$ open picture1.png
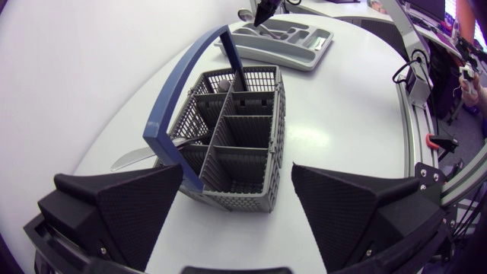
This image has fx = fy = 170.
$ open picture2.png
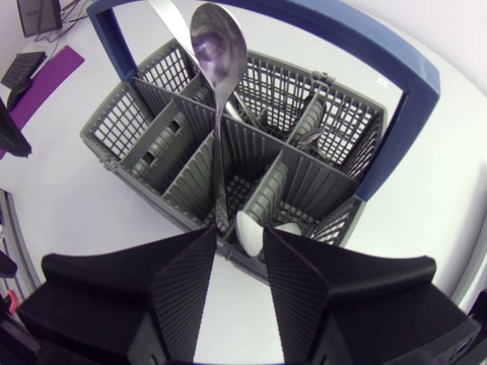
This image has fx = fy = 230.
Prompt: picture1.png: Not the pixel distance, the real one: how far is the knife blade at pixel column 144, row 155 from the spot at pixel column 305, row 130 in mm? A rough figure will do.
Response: about 284 millimetres

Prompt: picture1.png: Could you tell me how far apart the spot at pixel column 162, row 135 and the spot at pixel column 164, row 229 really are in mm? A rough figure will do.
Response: about 247 millimetres

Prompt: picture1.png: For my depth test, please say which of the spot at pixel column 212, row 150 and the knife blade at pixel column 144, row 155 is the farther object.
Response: the spot at pixel column 212, row 150

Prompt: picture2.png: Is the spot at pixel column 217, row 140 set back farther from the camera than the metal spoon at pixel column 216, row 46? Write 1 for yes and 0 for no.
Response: 1

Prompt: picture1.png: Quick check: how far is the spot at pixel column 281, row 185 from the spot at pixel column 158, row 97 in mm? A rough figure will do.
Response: about 231 millimetres

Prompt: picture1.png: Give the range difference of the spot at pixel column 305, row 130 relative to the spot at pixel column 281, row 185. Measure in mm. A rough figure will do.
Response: about 53 millimetres

